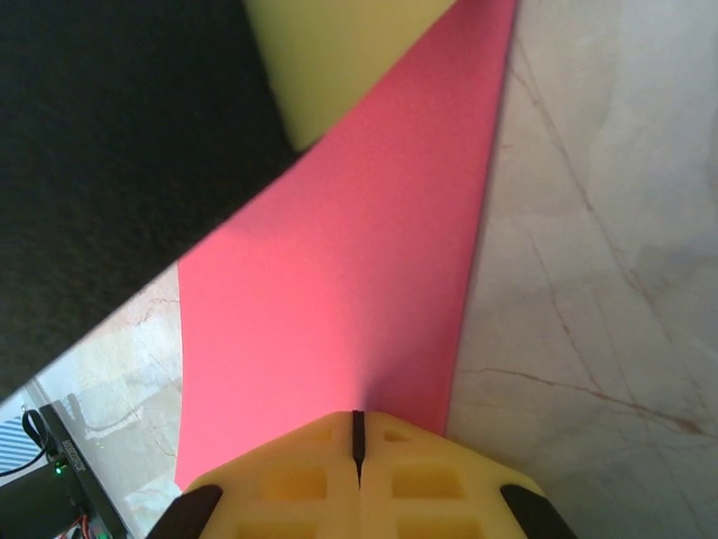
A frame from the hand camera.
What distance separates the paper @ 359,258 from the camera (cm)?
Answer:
The camera is 8.2 centimeters from the paper @ 359,258.
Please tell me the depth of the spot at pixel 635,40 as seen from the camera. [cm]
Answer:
Somewhere near 4.6 centimeters.
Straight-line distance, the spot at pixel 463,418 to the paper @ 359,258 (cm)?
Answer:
My estimate is 3.4 centimeters.
